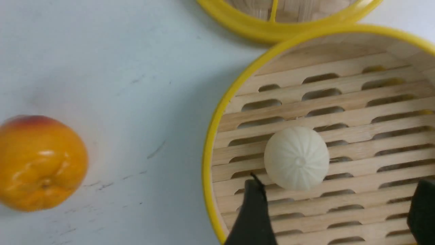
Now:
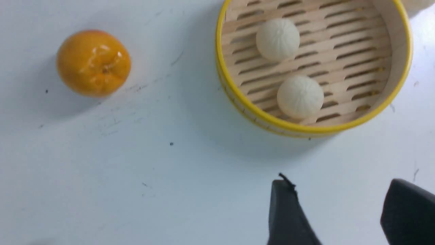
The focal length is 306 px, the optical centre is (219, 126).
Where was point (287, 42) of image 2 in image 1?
[309, 176]
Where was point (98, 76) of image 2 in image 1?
[34, 195]
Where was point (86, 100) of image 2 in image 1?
hidden
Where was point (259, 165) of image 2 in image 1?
out of view
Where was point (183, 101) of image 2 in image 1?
[159, 209]
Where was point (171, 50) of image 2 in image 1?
[150, 135]
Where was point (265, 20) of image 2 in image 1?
[283, 118]
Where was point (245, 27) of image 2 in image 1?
[253, 123]
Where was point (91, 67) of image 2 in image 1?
[21, 186]
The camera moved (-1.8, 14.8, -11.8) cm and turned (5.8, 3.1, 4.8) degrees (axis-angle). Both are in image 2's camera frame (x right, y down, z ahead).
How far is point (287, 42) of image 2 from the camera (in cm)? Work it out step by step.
Match in image 1: (309, 176)
Lens distortion: small
Corrected for the turn = (309, 176) rotated by (-5.8, -3.1, -4.8) degrees = (298, 200)
Shift in y = 200 - 42 = 158 px
Pixels from centre = 200 - 126 = 74 px
Depth = (focal length × move down - pixels from centre × move ahead) / shift = (306 × 14.8 - 74 × (-11.8)) / 158 = (4528.8 - (-873.2)) / 158 = 5402 / 158 = 34.2 cm
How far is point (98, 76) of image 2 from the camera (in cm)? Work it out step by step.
Match in image 1: (34, 195)
Lens distortion: small
Corrected for the turn = (34, 195) rotated by (-5.8, -3.1, -4.8) degrees = (12, 249)
Shift in y = 249 - 76 = 173 px
Pixels from centre = 249 - 126 = 123 px
Depth = (focal length × move down - pixels from centre × move ahead) / shift = (306 × 14.8 - 123 × (-11.8)) / 173 = (4528.8 - (-1451.4)) / 173 = 5980.2 / 173 = 34.6 cm
